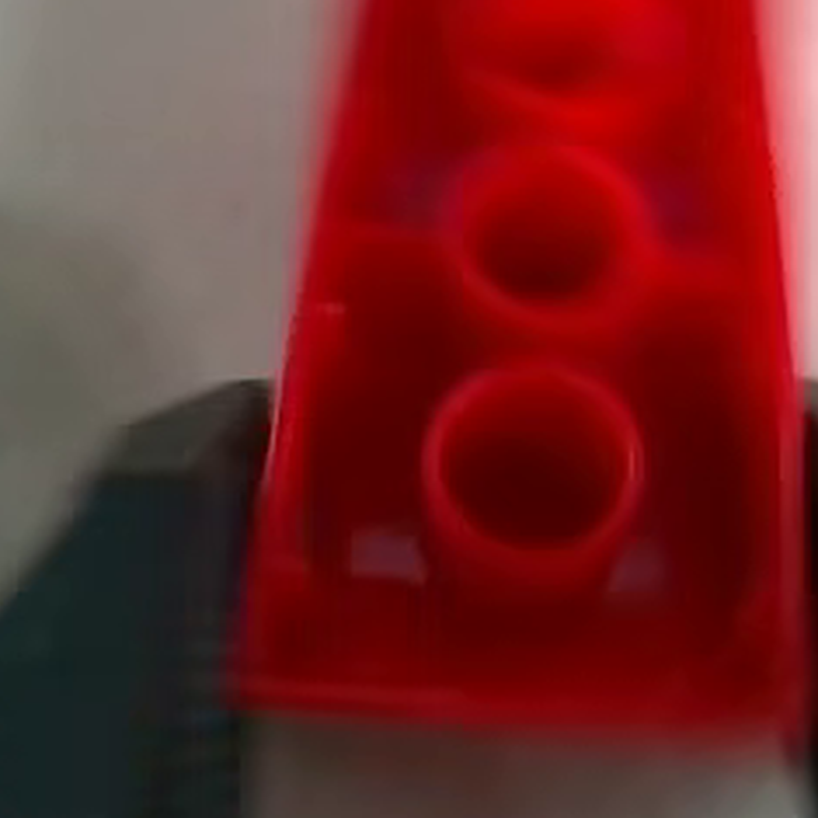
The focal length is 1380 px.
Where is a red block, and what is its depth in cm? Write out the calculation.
Pixel: (527, 523)
Edge pixels: (309, 267), (784, 311)
Size in pixels = sqrt((784 - 309)^2 + (311 - 267)^2) = 477 px
Physical size: about 2.8 cm
Distance from the camera = focal length * physical size / size in pixels = 1380 * 2.8 / 477 = 8.1 cm
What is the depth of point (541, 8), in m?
0.091
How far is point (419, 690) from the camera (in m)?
0.077
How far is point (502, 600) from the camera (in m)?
0.078
